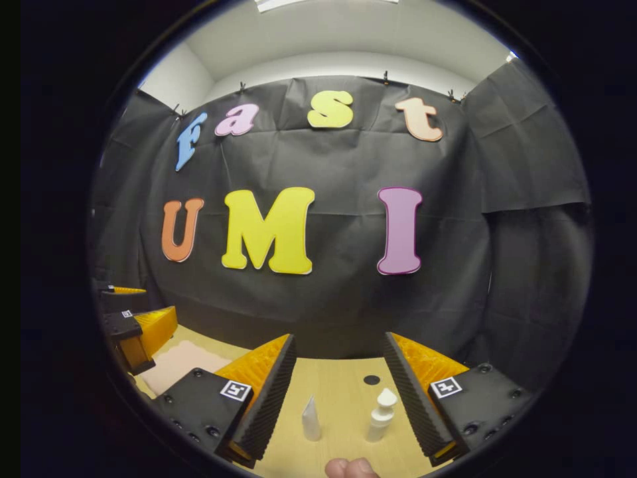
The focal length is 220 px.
Would you say the wooden table at pixel (346, 385) is behind the spot at (480, 198), depth-wise, from the camera's view? Write 1 for yes and 0 for no.
0
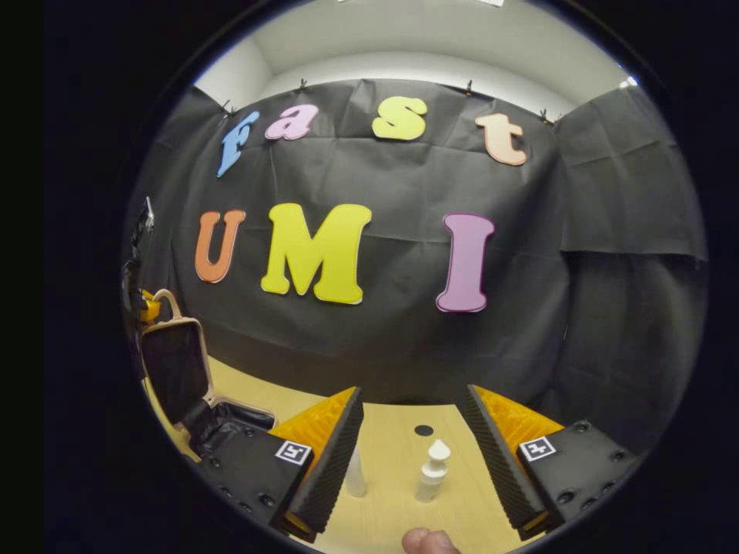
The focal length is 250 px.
Would you say the spot at (433, 152) is behind the white plastic pump bottle at pixel (431, 472), depth-wise, from the camera's view? Write 1 for yes and 0 for no.
1
